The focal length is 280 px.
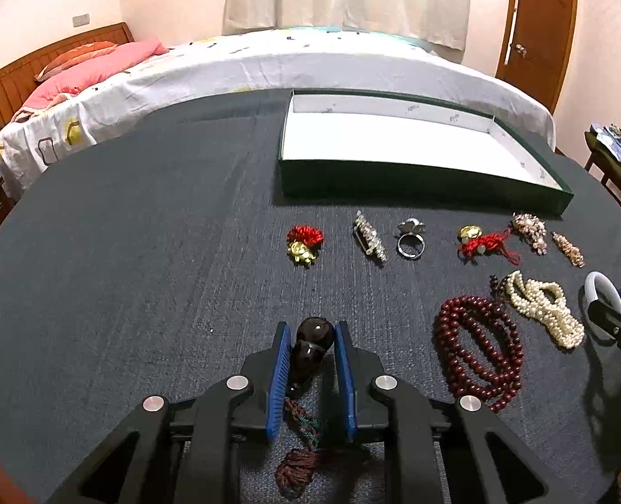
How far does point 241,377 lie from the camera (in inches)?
3.01

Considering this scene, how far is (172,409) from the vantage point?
6.3 centimetres

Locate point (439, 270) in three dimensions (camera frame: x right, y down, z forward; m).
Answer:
(0.087, 0.012, 0.170)

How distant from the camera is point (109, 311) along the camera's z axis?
0.144 m

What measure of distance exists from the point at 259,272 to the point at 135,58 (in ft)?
4.837

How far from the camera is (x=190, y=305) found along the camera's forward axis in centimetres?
15.0

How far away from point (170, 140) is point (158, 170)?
0.081 m

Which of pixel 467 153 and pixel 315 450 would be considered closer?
pixel 315 450

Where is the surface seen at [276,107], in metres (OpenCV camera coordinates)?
(-0.052, -0.225, 0.384)

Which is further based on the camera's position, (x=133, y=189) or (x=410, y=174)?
(x=133, y=189)

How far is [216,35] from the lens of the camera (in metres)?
1.394

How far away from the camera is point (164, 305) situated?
0.492 feet

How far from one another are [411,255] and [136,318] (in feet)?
0.599

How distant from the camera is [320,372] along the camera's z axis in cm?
12.7

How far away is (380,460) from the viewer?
0.096 meters

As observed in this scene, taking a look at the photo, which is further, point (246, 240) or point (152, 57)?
point (152, 57)

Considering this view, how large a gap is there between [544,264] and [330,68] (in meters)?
0.530

